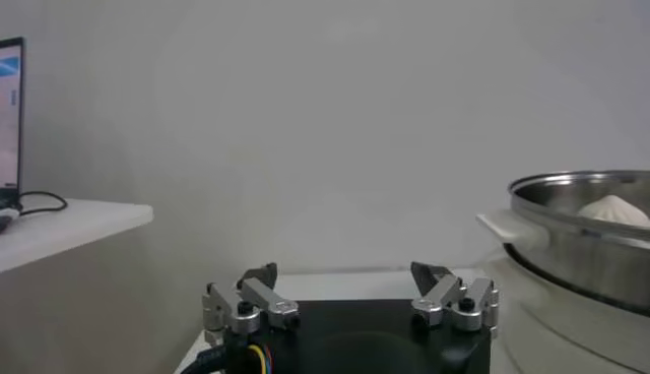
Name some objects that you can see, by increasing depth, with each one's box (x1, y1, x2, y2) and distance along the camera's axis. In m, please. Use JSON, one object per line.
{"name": "metal steamer pot", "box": [478, 171, 650, 317], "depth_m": 0.328}
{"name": "white steamed bun", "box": [578, 195, 650, 228], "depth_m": 0.410}

